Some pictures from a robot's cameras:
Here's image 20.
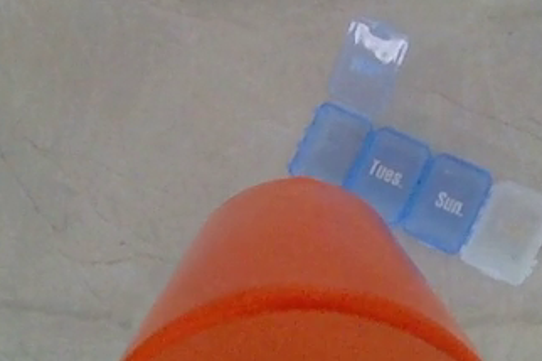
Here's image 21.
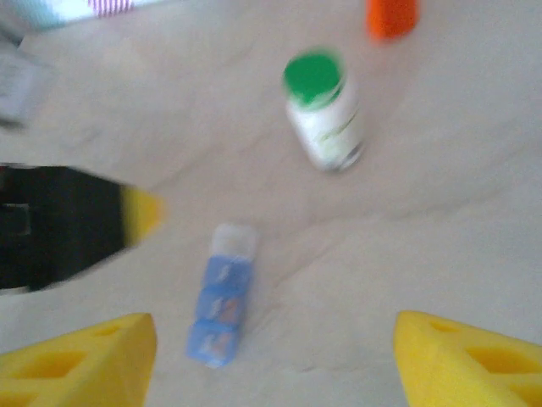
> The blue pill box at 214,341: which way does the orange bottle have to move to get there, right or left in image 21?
left
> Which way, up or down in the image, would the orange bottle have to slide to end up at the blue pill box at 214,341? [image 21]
down
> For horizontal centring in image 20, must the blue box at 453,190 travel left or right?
left
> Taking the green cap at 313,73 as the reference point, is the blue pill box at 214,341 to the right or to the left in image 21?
left
